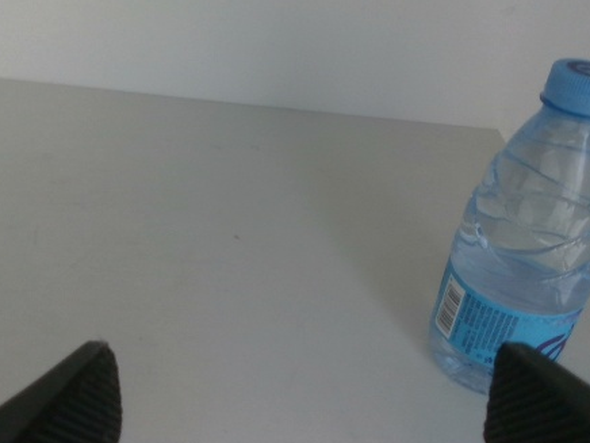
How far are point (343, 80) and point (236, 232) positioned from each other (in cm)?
22.9

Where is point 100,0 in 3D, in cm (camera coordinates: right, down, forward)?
(-17.0, -19.3, 53.0)

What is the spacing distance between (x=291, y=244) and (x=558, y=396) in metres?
0.318

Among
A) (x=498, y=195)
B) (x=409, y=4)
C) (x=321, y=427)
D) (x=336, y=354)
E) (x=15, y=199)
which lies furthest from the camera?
(x=409, y=4)

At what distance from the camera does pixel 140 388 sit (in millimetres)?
297

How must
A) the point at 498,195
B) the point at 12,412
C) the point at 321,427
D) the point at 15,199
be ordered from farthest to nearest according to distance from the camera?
1. the point at 15,199
2. the point at 321,427
3. the point at 498,195
4. the point at 12,412

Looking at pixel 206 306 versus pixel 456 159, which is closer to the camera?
pixel 206 306

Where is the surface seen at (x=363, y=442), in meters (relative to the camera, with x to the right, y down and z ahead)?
(0.032, 0.103, 0.289)

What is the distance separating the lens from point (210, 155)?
1.627 feet

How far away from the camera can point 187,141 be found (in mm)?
508

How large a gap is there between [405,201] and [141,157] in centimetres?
20.9

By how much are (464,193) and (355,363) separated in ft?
0.718

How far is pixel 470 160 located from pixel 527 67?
106 mm

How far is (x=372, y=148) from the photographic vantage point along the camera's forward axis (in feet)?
1.774

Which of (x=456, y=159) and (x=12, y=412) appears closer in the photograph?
(x=12, y=412)

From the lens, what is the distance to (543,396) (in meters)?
0.098

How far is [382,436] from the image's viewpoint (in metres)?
0.293

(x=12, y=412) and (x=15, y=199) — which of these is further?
(x=15, y=199)

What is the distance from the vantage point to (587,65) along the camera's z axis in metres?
0.248

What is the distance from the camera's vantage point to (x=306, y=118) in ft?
1.884

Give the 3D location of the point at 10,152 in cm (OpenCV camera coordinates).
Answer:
(-21.6, -5.2, 45.9)

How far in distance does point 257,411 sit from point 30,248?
0.587 ft

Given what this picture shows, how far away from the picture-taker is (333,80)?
1.883 feet
